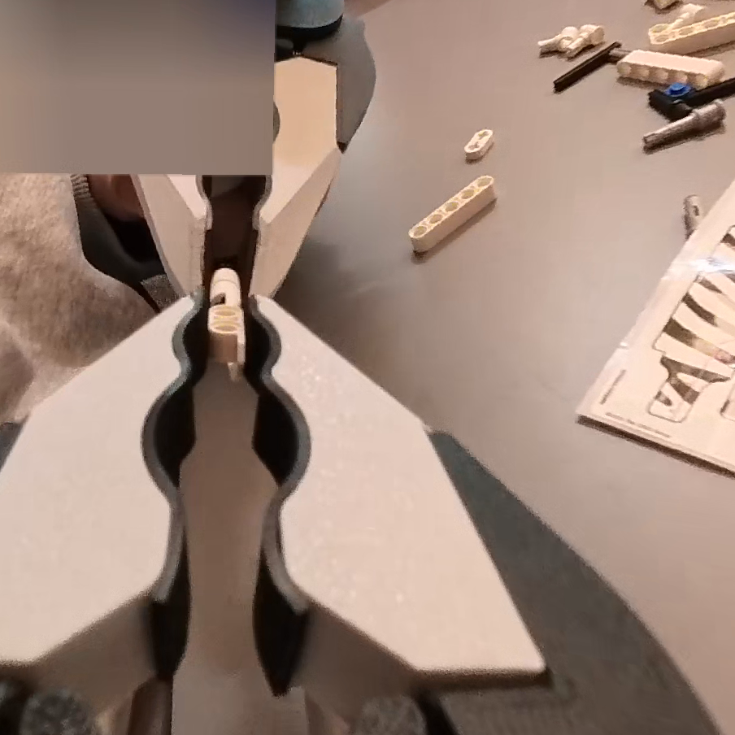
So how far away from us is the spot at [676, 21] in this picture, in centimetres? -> 30.2 cm.
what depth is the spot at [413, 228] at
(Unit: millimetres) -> 277 mm.
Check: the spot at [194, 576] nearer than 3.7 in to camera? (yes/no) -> No.
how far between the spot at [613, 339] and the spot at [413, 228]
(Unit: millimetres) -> 96 mm.
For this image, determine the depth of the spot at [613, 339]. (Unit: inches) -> 8.4 in.
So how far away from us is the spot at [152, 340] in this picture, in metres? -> 0.108 m.
